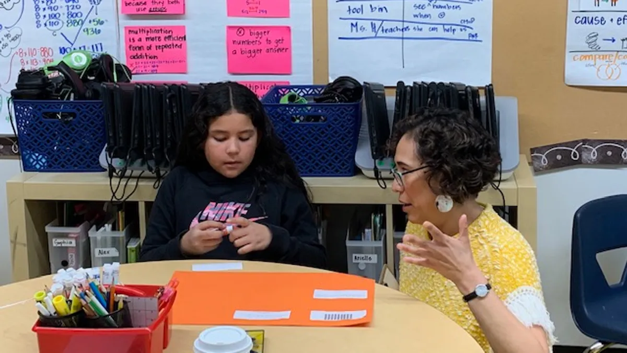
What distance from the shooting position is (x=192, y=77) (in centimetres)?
250

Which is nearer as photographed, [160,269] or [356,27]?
[160,269]

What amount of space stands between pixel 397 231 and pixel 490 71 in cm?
60

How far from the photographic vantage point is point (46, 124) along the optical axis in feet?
7.16

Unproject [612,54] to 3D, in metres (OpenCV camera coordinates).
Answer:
(0.93, -0.38, 2.29)

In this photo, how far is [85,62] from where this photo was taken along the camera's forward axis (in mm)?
2277

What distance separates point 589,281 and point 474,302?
3.20 ft

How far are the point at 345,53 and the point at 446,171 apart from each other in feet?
3.51

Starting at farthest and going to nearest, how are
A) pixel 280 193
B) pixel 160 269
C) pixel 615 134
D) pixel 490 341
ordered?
pixel 615 134
pixel 280 193
pixel 160 269
pixel 490 341

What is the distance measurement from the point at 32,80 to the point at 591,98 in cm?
172

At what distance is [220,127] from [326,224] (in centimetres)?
71

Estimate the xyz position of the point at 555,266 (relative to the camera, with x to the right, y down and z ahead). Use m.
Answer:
(0.82, 0.31, 2.49)

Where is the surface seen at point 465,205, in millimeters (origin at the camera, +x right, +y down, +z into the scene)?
(301, 57, 1461)

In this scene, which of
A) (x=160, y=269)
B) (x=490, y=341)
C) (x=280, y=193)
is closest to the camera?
(x=490, y=341)

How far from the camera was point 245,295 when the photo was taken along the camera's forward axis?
1415mm

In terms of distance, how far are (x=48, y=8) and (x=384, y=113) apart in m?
1.22

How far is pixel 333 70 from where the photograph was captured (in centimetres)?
242

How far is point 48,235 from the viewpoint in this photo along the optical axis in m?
2.26

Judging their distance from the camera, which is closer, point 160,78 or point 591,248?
point 591,248

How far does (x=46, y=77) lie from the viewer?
7.22ft

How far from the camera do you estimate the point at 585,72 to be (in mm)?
2316

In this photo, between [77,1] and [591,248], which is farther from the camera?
[77,1]

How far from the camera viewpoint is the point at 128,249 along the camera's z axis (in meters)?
2.21
